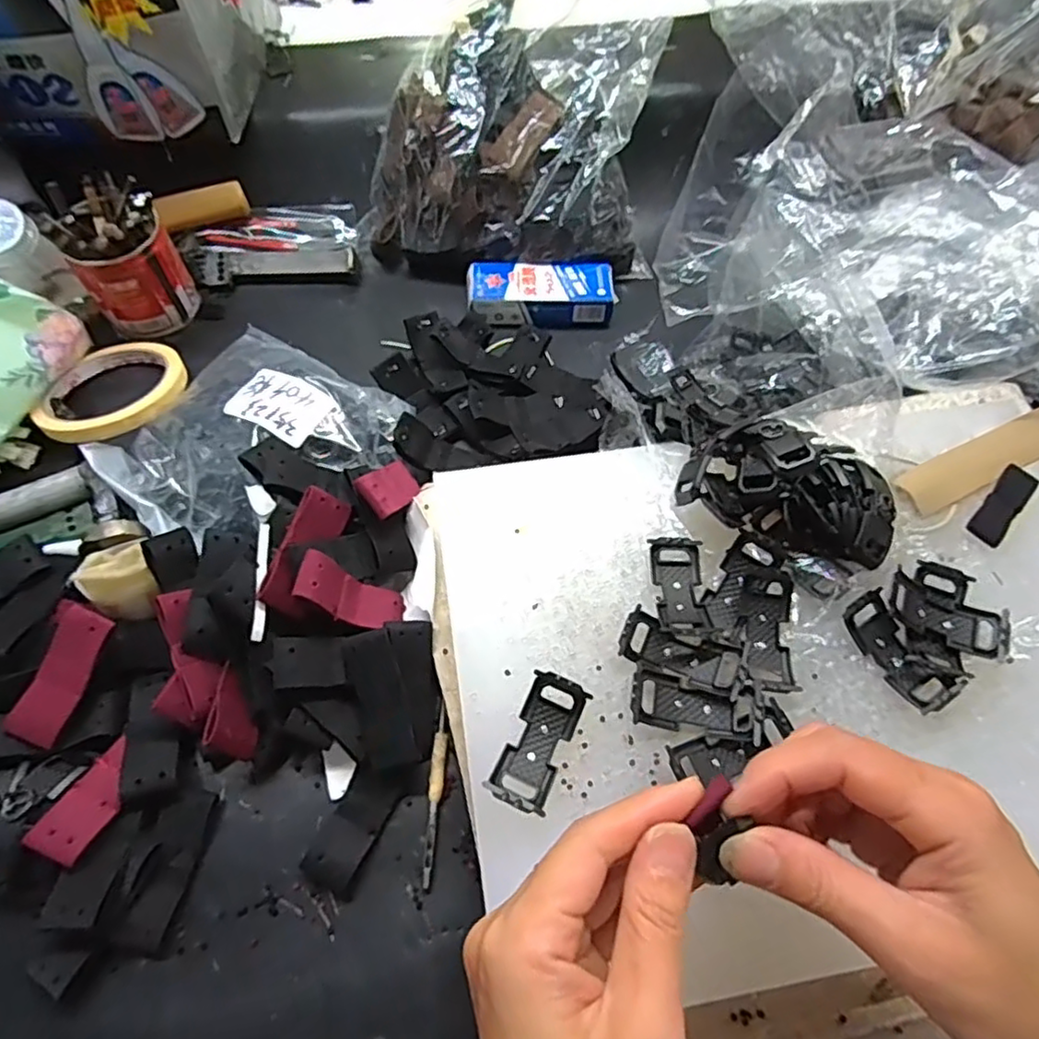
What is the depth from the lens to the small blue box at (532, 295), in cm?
48.3
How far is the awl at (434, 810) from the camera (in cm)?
32.3
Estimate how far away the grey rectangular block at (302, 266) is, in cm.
49.7
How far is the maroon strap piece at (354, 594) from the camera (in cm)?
33.5
